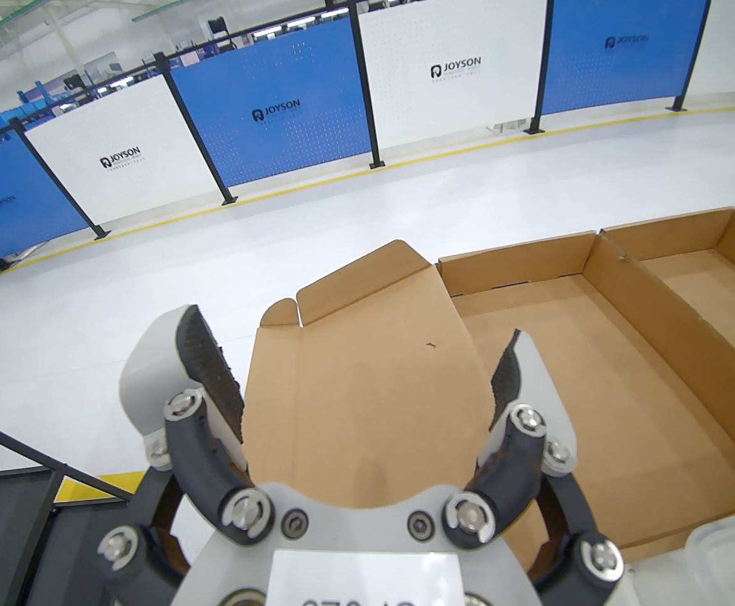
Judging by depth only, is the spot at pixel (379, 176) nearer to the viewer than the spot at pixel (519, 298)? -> no
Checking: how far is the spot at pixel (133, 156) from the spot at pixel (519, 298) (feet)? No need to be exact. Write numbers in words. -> eleven feet
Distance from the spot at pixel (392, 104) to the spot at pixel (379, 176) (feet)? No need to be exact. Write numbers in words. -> two feet
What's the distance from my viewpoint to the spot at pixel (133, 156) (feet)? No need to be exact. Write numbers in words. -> eight feet
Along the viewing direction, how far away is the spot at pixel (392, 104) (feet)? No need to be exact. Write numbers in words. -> eight feet
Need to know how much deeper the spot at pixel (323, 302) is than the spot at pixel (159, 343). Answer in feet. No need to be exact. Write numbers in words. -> one foot
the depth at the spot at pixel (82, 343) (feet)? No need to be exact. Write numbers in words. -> five feet
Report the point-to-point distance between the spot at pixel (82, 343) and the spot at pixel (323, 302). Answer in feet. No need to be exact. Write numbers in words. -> seven feet
